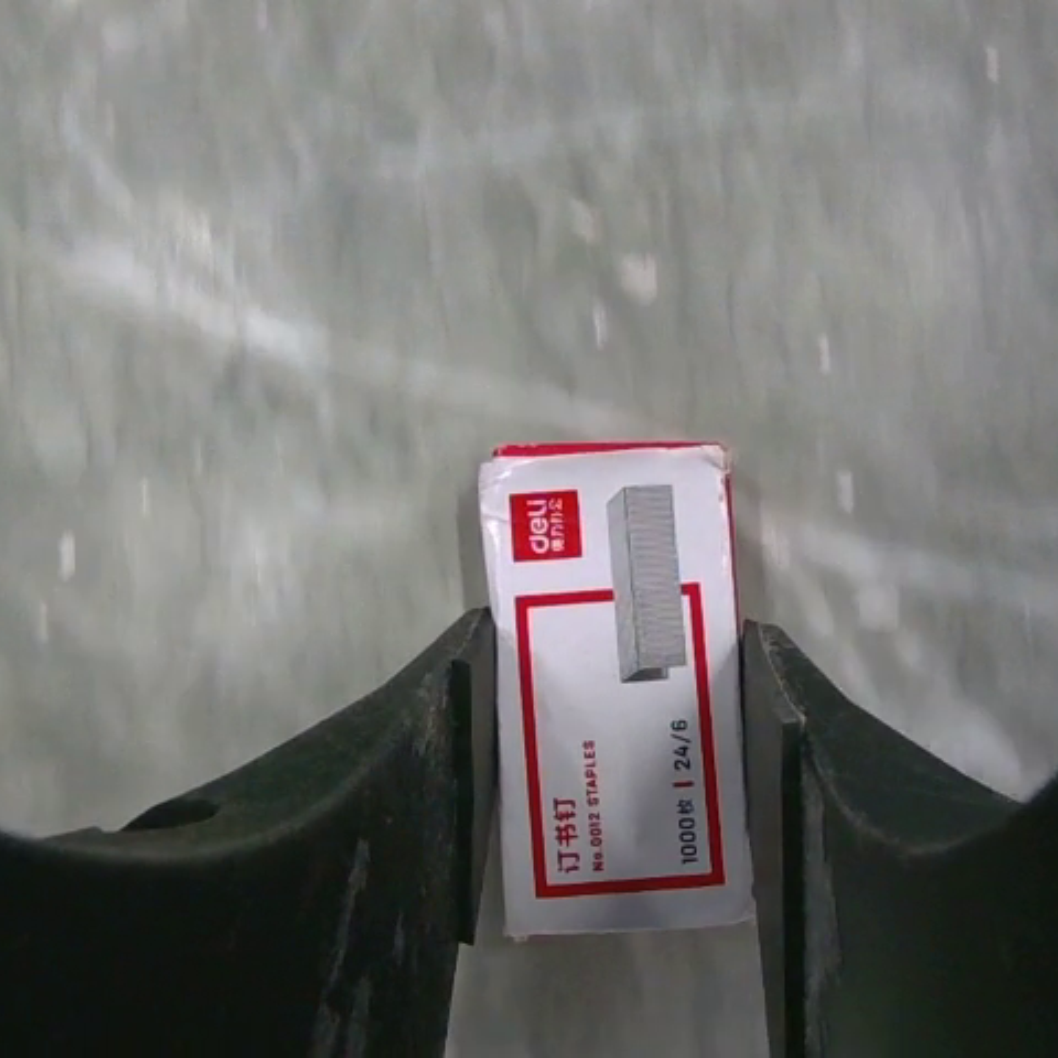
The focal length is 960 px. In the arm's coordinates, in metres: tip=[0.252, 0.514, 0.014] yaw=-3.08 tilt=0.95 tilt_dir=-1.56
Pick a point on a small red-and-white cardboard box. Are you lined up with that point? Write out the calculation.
Small red-and-white cardboard box: at (605, 516)
Where the gripper would land if lowered vertically: (628, 644)
Gap right in the picture ≈ -0.004 m
Gap up in the picture ≈ 0.018 m
Picture right, in the arm's axes = (cos(yaw), sin(yaw)) = (cos(-3.08), sin(-3.08)) = (-0.998, -0.062)
Picture up, in the arm's axes = (-sin(yaw), cos(yaw)) = (0.062, -0.998)
Move = gap right × picture right + gap up × picture up = -0.004 × (-0.998, -0.062) + 0.018 × (0.062, -0.998) = (0.005, -0.018) m
Goal = tip + move = (0.252, 0.514) + (0.005, -0.018) = (0.257, 0.496) m
Distance to move = √(0.005² + (-0.018)²) = 0.019 m
Lined up (within 0.02 m)? 0.019 < 0.02, so yes
